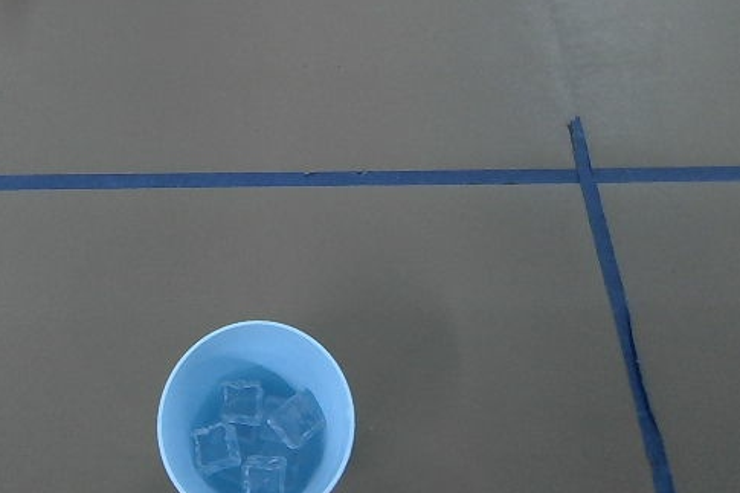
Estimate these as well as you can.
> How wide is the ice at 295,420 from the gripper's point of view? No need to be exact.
0.02 m.
